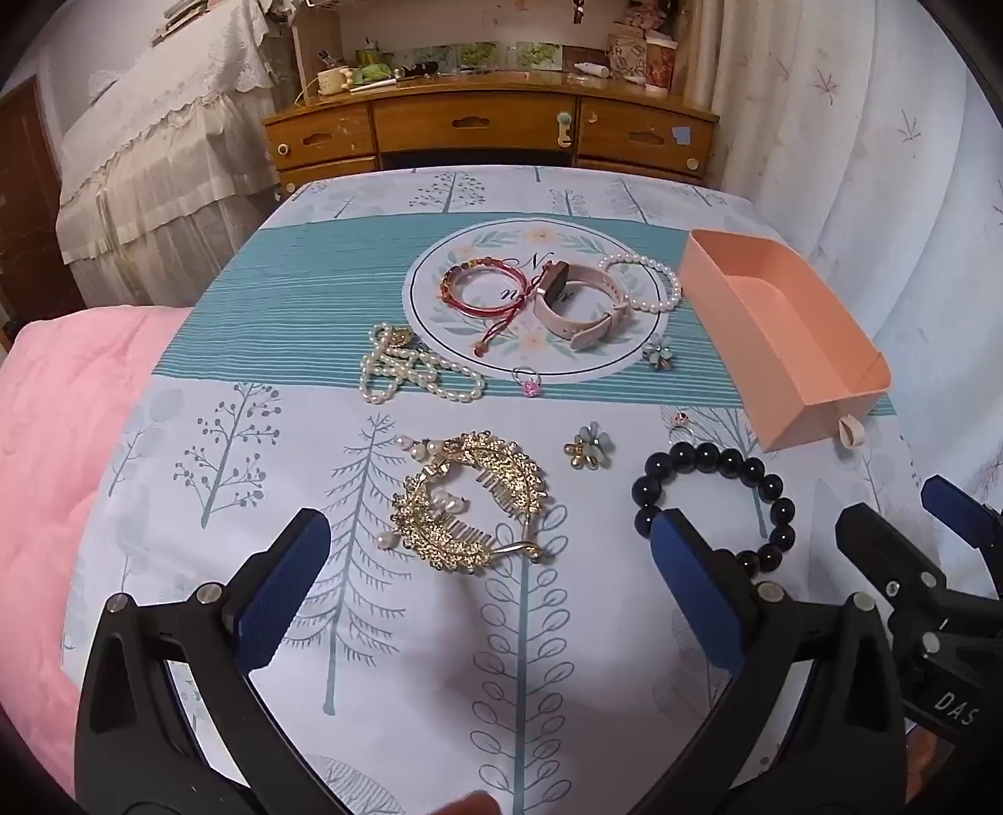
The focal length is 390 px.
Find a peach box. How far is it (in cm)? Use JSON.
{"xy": [802, 366], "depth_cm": 25.1}
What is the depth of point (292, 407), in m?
0.242
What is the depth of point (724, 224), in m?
0.386
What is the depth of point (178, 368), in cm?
27.4
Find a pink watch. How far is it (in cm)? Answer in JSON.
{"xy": [583, 335], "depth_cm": 25.0}
